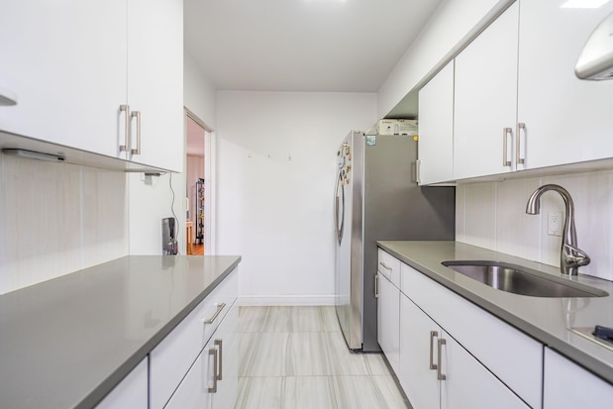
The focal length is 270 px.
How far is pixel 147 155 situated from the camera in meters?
1.17

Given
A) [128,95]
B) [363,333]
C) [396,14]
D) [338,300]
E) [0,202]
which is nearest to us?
[0,202]

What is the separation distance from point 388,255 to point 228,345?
119 cm

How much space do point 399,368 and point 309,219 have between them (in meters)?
1.87

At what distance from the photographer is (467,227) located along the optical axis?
2004 millimetres

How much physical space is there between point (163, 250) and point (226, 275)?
91cm

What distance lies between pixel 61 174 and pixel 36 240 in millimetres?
274

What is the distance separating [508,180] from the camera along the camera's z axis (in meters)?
1.61

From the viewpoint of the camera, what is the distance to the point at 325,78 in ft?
9.37

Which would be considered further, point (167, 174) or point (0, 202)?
point (167, 174)

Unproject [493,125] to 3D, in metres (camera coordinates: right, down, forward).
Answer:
(0.90, -0.38, 1.29)

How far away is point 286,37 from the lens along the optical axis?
6.96 feet

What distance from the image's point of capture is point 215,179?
10.5 ft

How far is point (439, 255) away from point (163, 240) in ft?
6.05

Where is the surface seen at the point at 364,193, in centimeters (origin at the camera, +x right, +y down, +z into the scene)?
(47, -9, 216)

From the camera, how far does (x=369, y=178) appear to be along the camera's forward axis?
215 centimetres

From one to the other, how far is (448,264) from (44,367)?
159 centimetres

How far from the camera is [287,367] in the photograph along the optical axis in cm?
202

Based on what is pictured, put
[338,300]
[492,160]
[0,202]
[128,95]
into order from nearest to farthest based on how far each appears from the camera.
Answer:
[0,202], [128,95], [492,160], [338,300]

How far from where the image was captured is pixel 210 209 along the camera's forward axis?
3.18 meters

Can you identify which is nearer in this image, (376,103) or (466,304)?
(466,304)

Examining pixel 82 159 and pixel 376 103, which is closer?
pixel 82 159

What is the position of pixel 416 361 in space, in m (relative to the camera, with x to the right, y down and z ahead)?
(0.59, 0.84, 1.45)
